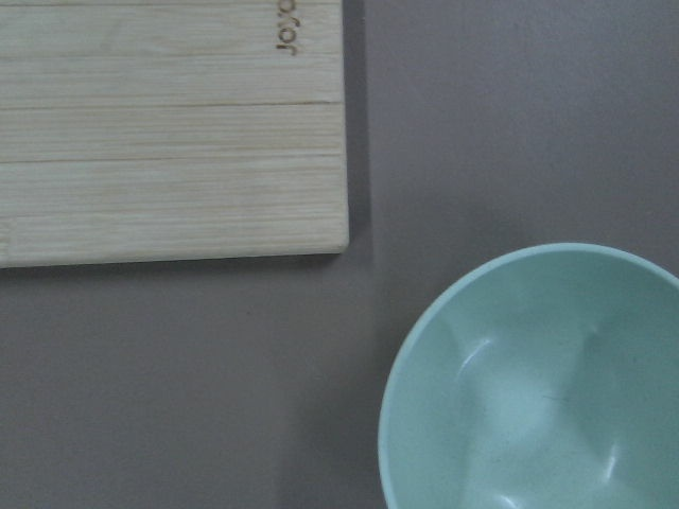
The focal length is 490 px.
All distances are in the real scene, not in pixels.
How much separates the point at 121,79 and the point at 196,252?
7.9 centimetres

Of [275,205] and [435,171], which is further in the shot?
[435,171]

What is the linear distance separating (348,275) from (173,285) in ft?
0.253

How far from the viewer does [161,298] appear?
21.6cm

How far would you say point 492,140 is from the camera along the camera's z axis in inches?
9.09

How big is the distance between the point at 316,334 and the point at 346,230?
49 mm

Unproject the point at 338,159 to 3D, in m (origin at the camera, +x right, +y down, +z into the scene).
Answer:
(0.000, -0.042, 0.209)

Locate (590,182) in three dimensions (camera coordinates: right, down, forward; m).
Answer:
(0.118, -0.035, 0.233)

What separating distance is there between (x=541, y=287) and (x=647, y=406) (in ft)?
0.234

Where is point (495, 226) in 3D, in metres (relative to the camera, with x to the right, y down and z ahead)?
(0.072, -0.014, 0.229)

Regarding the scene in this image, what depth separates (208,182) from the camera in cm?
20.5

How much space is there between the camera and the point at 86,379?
0.693 feet

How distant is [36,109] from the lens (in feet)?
0.660

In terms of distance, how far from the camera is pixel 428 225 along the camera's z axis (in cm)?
22.6

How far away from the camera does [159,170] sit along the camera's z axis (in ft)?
0.668

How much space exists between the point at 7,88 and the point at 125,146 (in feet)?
0.176

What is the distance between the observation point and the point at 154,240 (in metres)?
0.202

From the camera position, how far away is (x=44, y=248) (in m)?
0.198

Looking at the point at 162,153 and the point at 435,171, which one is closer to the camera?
the point at 162,153
